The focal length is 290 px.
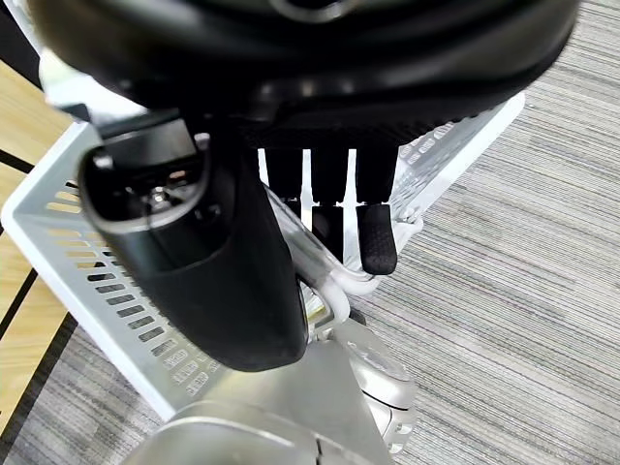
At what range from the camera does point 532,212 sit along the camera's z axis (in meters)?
0.601

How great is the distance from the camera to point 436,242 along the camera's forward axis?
612mm

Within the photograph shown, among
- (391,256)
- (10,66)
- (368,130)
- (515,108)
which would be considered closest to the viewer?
(368,130)

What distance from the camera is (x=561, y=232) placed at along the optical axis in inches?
23.04

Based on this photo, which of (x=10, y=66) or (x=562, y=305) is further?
(x=562, y=305)

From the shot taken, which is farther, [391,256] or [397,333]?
[397,333]

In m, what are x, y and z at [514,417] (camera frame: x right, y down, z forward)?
(0.370, 0.317, 0.528)

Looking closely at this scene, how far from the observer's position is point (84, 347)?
2.190ft

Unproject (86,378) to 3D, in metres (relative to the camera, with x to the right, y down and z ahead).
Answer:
(-0.494, 0.305, 0.653)

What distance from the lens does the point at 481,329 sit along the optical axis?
0.566m

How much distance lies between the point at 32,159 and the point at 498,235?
32.30 inches

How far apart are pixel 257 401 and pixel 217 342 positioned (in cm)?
7.2

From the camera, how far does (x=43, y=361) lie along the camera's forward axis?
0.656 meters

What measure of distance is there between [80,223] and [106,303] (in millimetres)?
99

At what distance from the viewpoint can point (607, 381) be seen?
20.43 inches

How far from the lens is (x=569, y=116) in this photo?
63.5 centimetres

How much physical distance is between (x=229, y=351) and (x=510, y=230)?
0.673 metres

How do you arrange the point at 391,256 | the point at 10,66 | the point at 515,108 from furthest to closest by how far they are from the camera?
the point at 10,66
the point at 515,108
the point at 391,256

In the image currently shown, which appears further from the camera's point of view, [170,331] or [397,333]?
[397,333]

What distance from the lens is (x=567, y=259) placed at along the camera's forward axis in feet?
1.881

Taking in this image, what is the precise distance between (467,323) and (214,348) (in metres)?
0.606

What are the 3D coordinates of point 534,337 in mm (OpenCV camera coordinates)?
(422, 181, 552)

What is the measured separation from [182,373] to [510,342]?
22.76 inches
